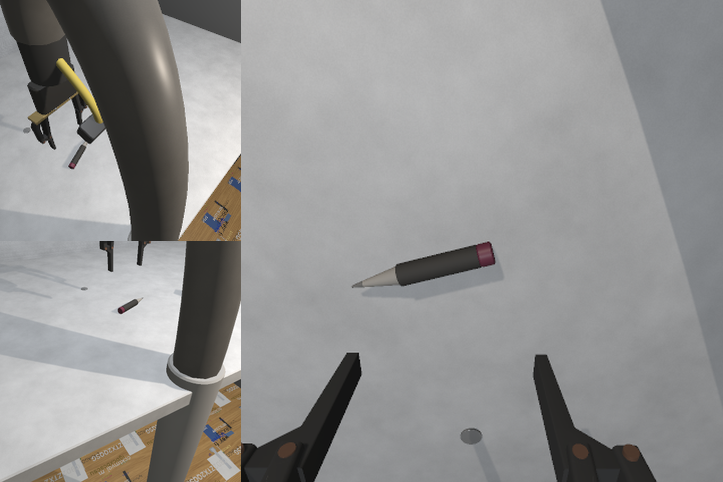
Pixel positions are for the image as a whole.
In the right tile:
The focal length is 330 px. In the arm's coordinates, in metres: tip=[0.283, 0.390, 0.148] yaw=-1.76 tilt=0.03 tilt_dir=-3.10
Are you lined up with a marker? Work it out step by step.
Marker: pixel (434, 267)
Where the gripper would land: (456, 273)
Error right in the picture ~ -0.014 m
Error up in the picture ~ 0.006 m
Picture right, in the arm's axes = (cos(yaw), sin(yaw)) = (cos(-1.76), sin(-1.76)) = (-0.188, -0.982)
Picture up, in the arm's axes = (-sin(yaw), cos(yaw)) = (0.982, -0.188)
Move = error right * picture right + error up * picture up = -0.014 * (-0.188, -0.982) + 0.006 * (0.982, -0.188) = (0.009, 0.013) m
New position = tip + move = (0.283, 0.390) + (0.009, 0.013) = (0.292, 0.403) m
Distance to move = sqrt(0.009**2 + 0.013**2) = 0.016 m
Lined up (within 0.02 m)? 0.016 < 0.02, so yes
